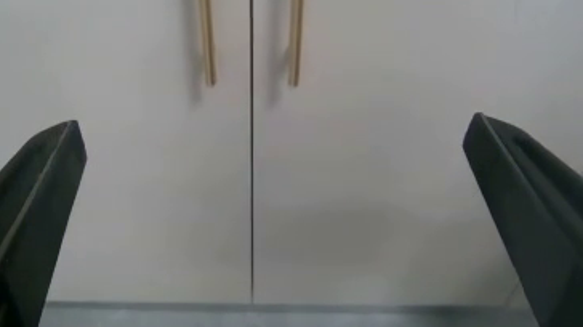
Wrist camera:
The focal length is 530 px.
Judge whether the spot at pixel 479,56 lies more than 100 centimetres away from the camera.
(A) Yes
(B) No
B
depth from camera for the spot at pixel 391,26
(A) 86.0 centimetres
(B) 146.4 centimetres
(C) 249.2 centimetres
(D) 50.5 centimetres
D
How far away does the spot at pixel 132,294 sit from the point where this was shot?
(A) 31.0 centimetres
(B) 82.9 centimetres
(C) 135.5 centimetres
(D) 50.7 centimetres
B
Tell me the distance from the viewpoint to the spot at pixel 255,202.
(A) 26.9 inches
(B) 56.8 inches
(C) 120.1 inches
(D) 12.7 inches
A
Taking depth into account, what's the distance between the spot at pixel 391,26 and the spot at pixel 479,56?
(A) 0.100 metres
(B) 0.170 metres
A
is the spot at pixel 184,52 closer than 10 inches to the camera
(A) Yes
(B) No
B
